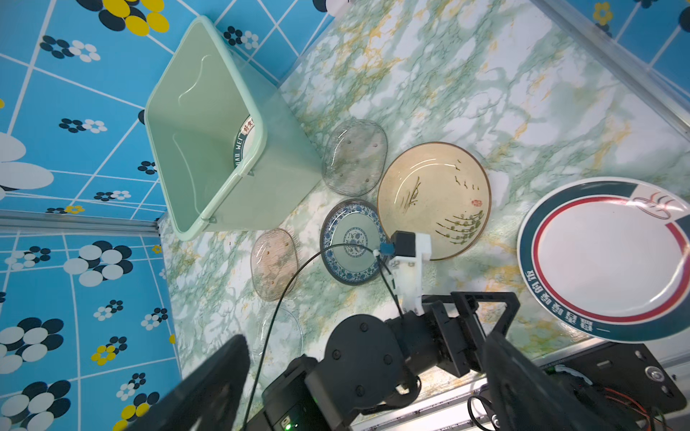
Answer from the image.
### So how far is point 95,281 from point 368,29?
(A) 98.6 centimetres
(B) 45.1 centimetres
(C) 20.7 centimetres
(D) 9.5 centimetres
A

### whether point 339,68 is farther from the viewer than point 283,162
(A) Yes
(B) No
A

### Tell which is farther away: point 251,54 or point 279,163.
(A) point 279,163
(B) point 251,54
B

